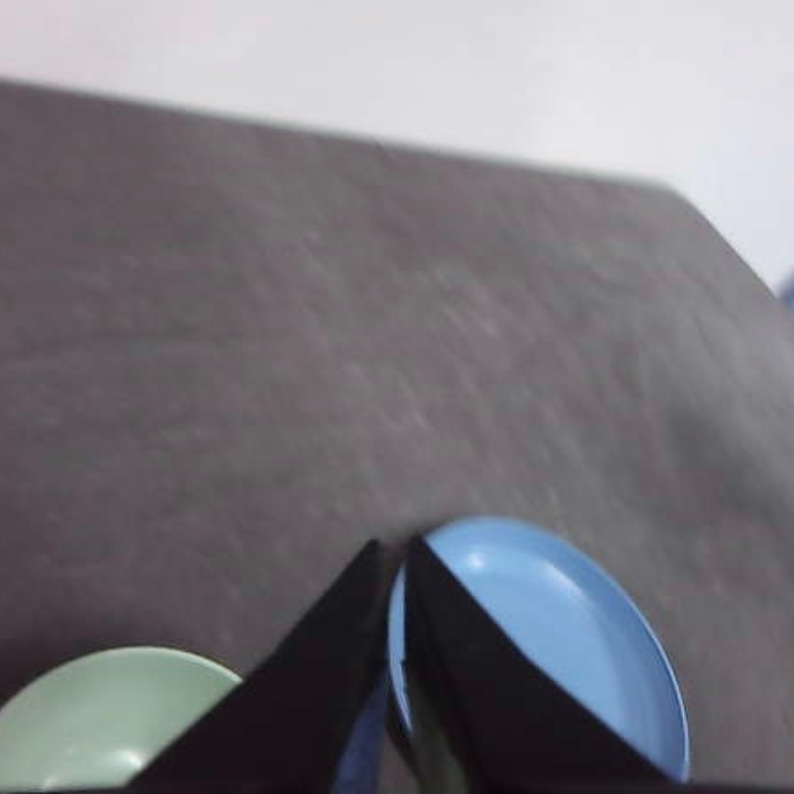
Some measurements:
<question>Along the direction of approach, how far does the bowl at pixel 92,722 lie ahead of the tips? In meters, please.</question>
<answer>~0.169 m.</answer>
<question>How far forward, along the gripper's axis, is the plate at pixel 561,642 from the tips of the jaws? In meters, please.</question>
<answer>~0.314 m.</answer>
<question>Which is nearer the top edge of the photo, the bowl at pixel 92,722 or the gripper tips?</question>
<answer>The gripper tips.</answer>
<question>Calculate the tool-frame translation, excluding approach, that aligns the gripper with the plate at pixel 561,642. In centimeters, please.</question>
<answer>10.3 cm right; 27.1 cm down.</answer>
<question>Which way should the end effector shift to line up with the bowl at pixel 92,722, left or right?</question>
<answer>Left.</answer>
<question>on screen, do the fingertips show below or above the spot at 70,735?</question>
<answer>Above.</answer>
